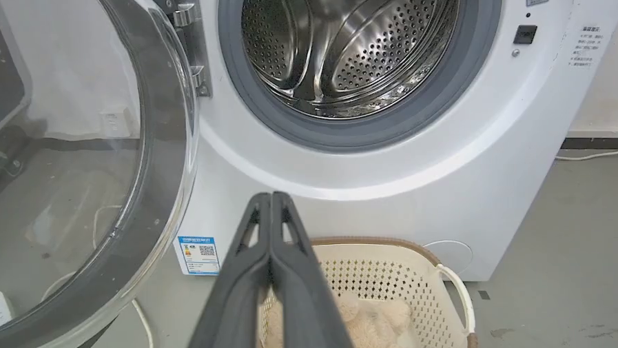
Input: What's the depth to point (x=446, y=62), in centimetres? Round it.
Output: 47 cm
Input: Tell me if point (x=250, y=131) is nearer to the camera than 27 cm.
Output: nope
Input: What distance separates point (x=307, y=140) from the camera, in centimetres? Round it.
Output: 51 cm
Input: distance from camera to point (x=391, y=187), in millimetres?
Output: 544 mm
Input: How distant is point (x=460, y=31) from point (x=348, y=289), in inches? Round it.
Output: 18 in
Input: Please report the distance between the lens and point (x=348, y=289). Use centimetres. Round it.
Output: 62 cm
